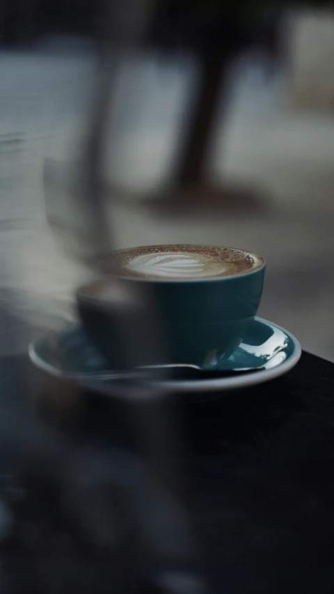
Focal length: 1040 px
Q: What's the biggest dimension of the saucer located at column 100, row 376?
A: 6.1 inches
